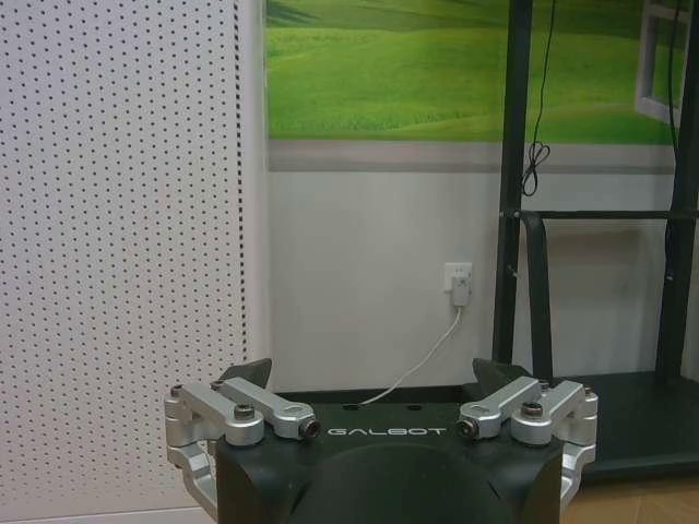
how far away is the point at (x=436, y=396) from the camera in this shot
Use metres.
about 1.299 metres
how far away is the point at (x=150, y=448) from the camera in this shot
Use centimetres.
about 68.9 centimetres
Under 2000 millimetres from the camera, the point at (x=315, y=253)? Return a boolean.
true
